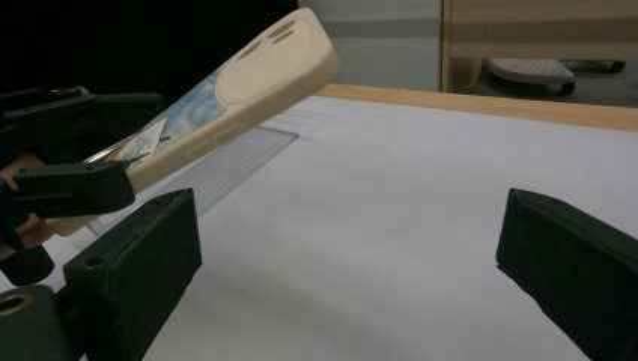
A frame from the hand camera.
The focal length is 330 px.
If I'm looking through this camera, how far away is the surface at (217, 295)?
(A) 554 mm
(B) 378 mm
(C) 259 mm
(C)
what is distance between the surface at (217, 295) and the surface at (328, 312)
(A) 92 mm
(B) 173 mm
(A)
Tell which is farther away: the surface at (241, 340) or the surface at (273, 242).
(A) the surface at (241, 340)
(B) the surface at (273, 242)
(B)
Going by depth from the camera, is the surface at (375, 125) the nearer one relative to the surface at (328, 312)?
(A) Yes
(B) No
(B)
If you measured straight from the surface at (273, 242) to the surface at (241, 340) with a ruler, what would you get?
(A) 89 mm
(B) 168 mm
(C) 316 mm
(A)
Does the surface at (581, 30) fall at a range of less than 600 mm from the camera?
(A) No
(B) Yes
(A)
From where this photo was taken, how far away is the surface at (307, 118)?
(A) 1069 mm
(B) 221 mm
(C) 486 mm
(C)
